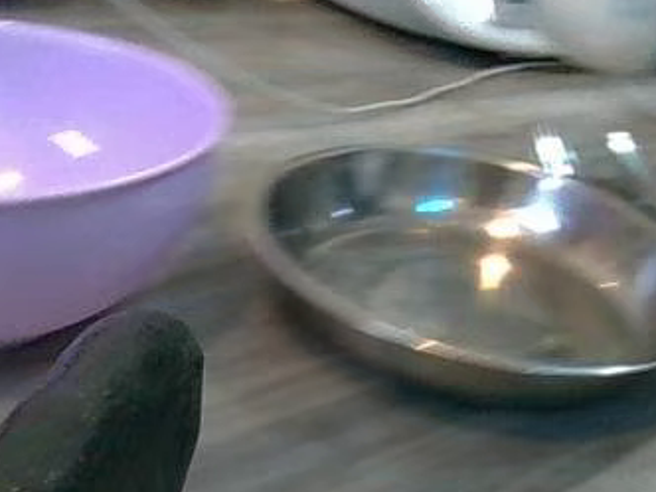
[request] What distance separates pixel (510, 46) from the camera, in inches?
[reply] About 24.4 in from the camera.
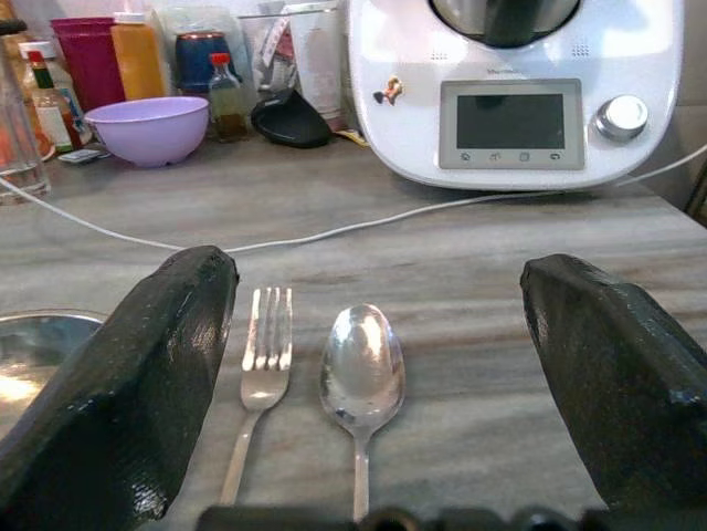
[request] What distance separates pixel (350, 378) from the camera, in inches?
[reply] About 8.4 in from the camera.
